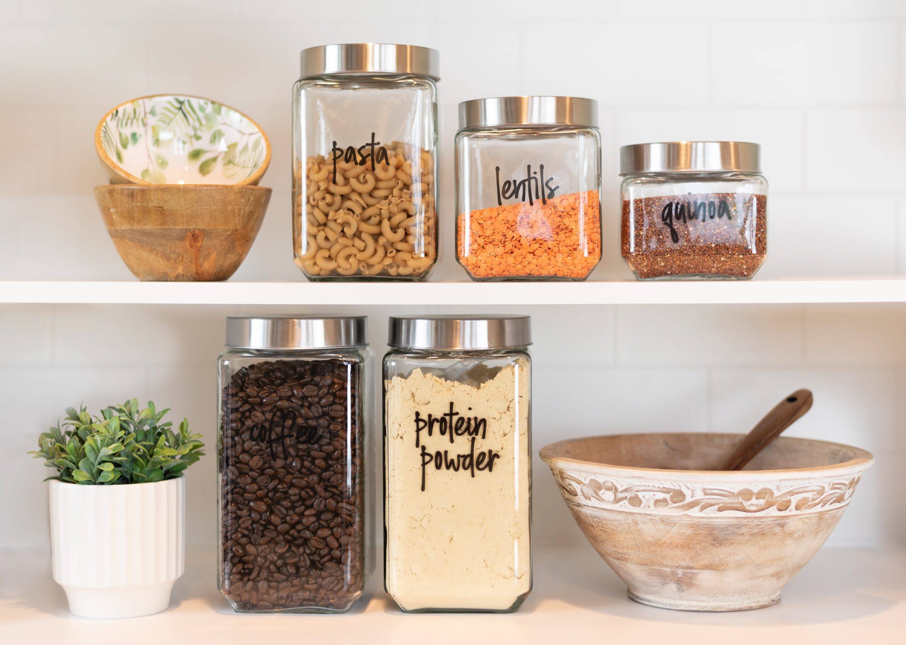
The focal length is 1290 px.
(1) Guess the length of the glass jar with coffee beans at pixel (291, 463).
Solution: 0.234 meters
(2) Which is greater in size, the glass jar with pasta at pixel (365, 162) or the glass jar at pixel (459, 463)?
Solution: The glass jar
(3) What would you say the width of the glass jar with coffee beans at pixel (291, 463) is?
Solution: 0.113 meters
